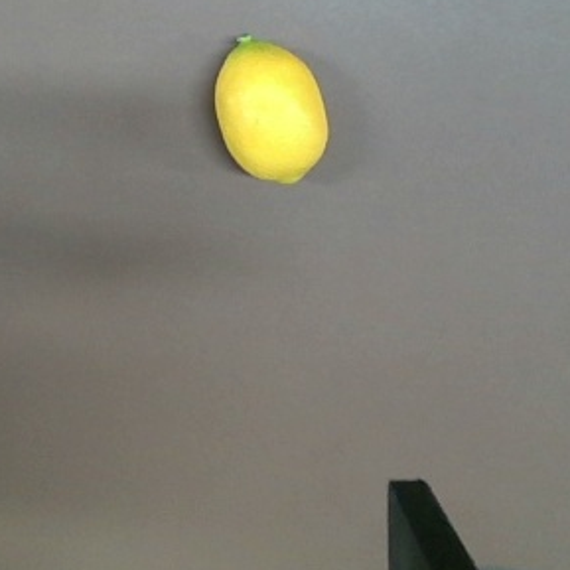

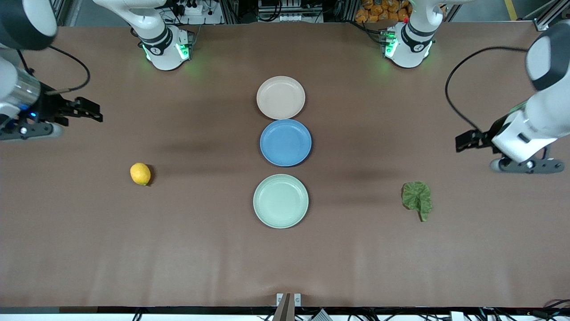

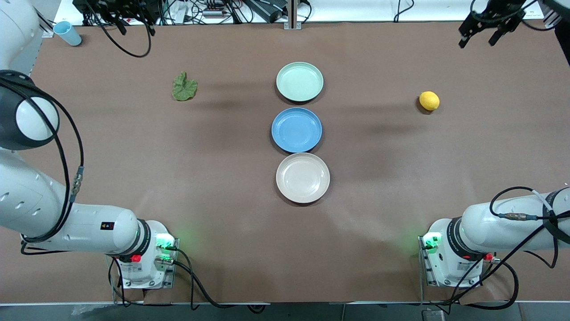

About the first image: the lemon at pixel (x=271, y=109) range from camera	43.5 centimetres
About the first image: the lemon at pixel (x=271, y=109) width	7.1 centimetres
